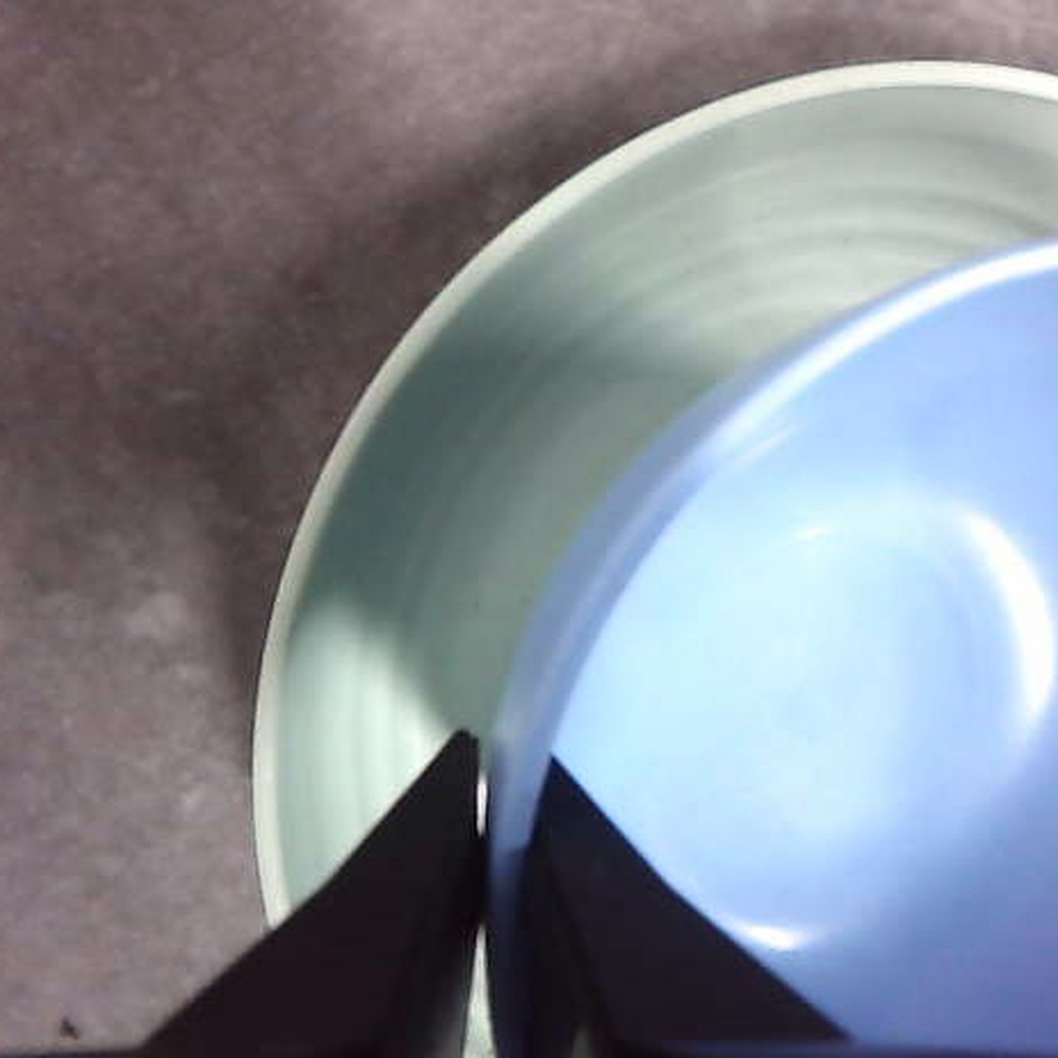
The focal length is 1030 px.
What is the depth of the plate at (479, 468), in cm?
15.2
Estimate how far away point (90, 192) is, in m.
0.156
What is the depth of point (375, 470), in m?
0.153
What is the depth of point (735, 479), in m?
0.148
